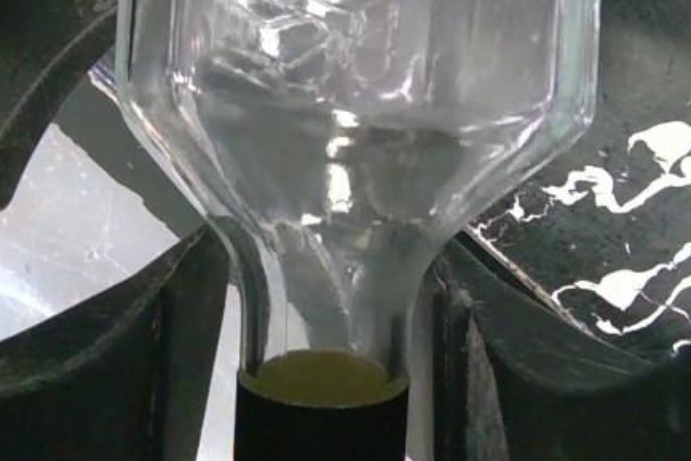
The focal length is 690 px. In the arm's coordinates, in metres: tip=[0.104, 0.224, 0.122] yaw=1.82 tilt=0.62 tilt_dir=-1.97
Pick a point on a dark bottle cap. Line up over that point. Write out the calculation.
Dark bottle cap: pixel (319, 457)
Where the gripper would land: (485, 67)
Error right in the picture ≈ 0.027 m, ignoring height (the point only appears left of the landing spot because of the viewpoint)
Error up in the picture ≈ -0.005 m
Picture right, in the arm's axes = (cos(yaw), sin(yaw)) = (cos(1.82), sin(1.82)) = (-0.247, 0.969)
Picture up, in the arm's axes = (-sin(yaw), cos(yaw)) = (-0.969, -0.247)
Move = error right · picture right + error up · picture up = 0.027 · (-0.247, 0.969) + (-0.005) · (-0.969, -0.247) = (-0.002, 0.027) m
Goal = tip + move = (0.104, 0.224) + (-0.002, 0.027) = (0.102, 0.251) m
Distance to move = √((-0.002)² + 0.027²) = 0.027 m
Lined up to begin with (within 0.02 m)? 0.027 ≥ 0.02, so no
